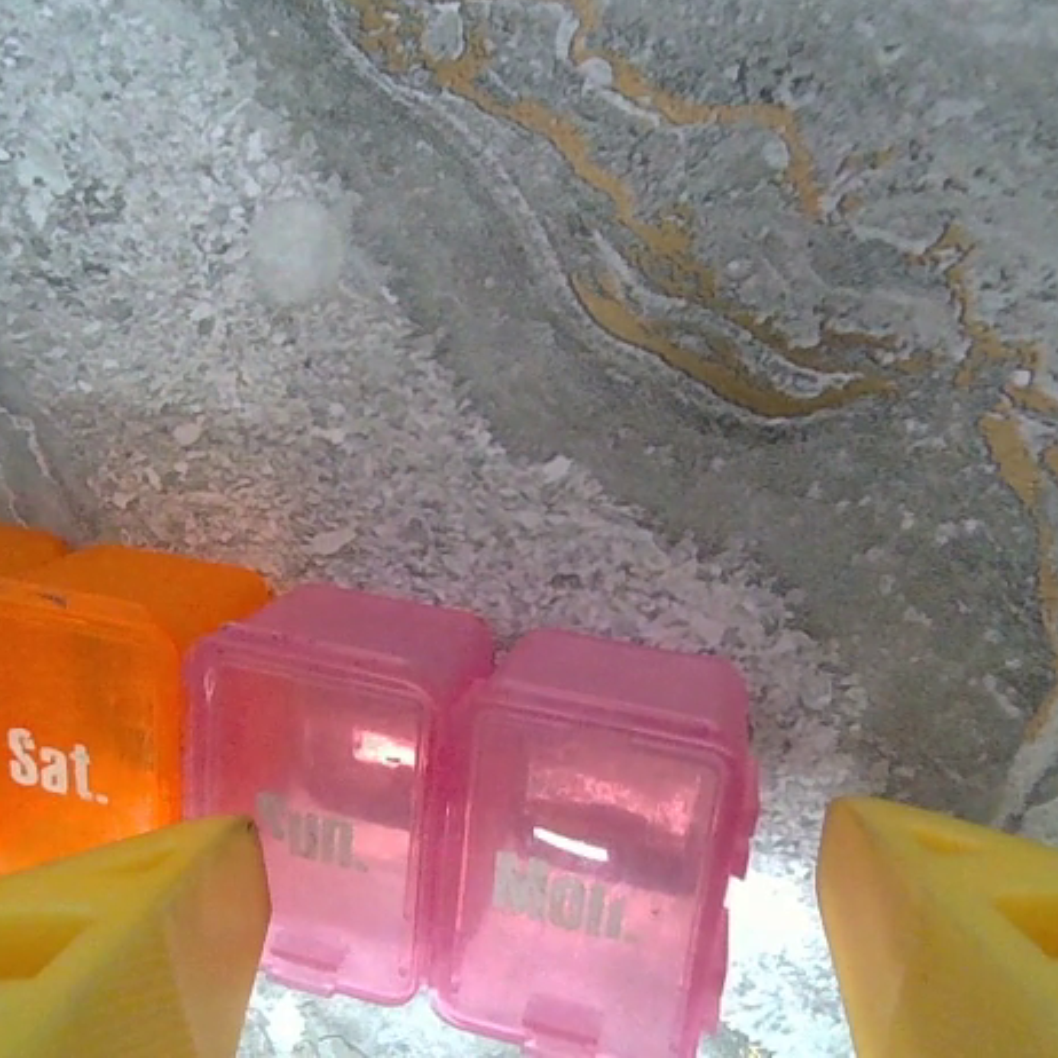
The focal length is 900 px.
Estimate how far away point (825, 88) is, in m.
0.088
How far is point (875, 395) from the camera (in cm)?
9.2
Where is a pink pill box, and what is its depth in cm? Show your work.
Location: (603, 772)
Opposite edges: (445, 827), (745, 870)
Size in the image = sqrt((745 - 445)^2 + (870 - 827)^2) = 303 px
Actual size: about 2.9 cm
Depth = focal length * actual size / size in the image = 900 * 2.9 / 303 = 8.6 cm
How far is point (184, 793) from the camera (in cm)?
9.5
